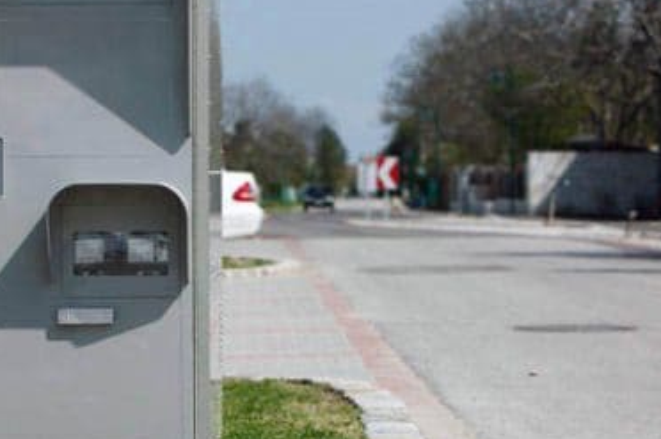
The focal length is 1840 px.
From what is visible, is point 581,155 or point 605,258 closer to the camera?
point 605,258

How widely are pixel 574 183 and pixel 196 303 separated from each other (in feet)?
234

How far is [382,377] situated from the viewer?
13.3 m

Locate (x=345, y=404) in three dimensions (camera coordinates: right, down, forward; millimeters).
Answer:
(91, 1109, 11080)

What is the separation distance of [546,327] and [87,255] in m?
10.4

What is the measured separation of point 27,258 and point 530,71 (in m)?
68.2

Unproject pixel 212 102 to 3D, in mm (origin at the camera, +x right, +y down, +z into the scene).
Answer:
(-495, -491, 7739)

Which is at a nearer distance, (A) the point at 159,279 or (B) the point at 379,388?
(A) the point at 159,279

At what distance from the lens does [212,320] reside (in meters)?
7.64

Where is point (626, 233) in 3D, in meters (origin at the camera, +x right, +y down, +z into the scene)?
(7.64, 0.37, 47.48)

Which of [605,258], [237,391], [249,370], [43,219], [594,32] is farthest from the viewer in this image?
[594,32]

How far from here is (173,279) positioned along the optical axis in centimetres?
747

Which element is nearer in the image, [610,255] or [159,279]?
[159,279]

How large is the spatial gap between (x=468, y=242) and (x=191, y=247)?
1283 inches

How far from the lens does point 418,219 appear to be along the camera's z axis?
71437 millimetres

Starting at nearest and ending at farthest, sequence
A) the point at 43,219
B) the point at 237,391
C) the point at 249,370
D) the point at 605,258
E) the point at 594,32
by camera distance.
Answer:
the point at 43,219 < the point at 237,391 < the point at 249,370 < the point at 605,258 < the point at 594,32

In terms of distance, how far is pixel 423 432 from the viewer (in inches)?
414

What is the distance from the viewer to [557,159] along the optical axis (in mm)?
77636

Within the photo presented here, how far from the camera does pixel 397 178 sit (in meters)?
59.5

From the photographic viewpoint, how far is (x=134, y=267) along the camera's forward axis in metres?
7.49

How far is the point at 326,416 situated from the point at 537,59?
63046mm

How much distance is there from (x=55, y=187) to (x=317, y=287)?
16.9m

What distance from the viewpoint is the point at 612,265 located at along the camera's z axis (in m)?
29.5
